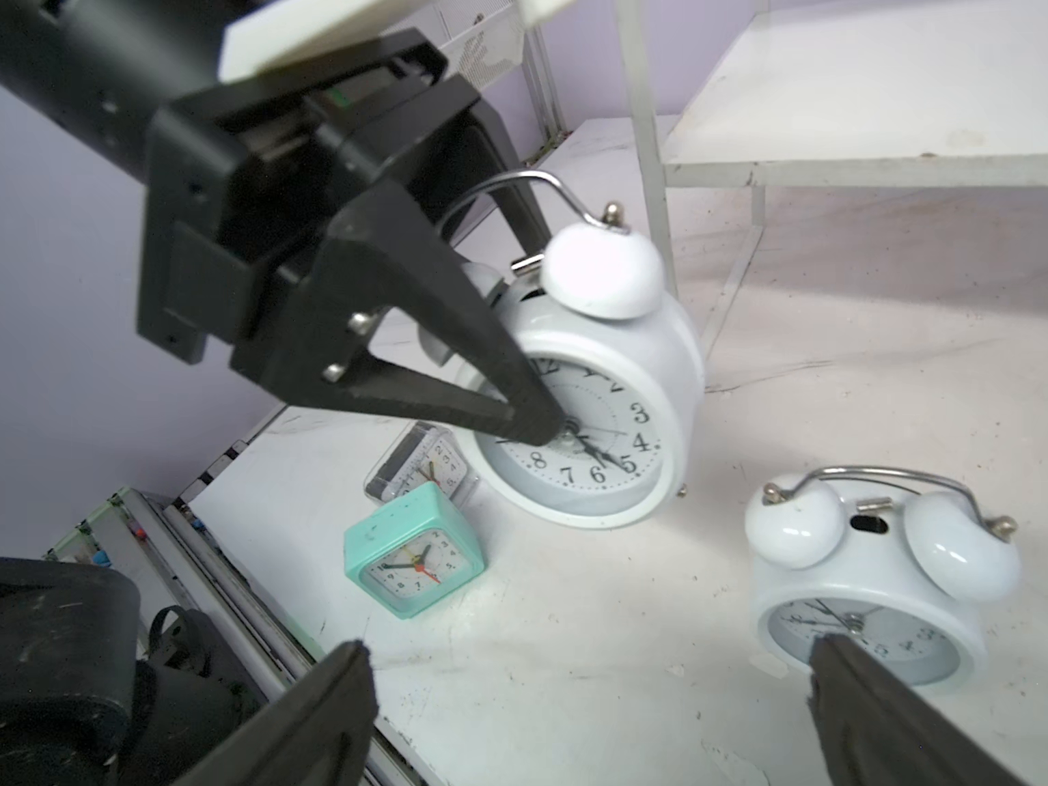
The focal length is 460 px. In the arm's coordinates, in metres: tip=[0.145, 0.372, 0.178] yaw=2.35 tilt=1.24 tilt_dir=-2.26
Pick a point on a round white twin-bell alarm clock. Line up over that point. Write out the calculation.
Round white twin-bell alarm clock: at (600, 424)
Where the gripper would land: (687, 777)
Offset right in the picture ≈ -0.001 m
Offset up in the picture ≈ 0.073 m
Picture right, in the arm's axes = (cos(yaw), sin(yaw)) = (cos(2.35), sin(2.35)) = (-0.703, 0.711)
Picture up, in the arm's axes = (-sin(yaw), cos(yaw)) = (-0.711, -0.703)
Move = offset right * picture right + offset up * picture up = -0.001 * (-0.703, 0.711) + 0.073 * (-0.711, -0.703) = (-0.051, -0.052) m
Goal = tip + move = (0.145, 0.372) + (-0.051, -0.052) = (0.094, 0.320) m
Distance to move = sqrt((-0.051)^2 + (-0.052)^2) = 0.073 m
Lined up to begin with (within 0.02 m)? 0.073 >= 0.02, so no
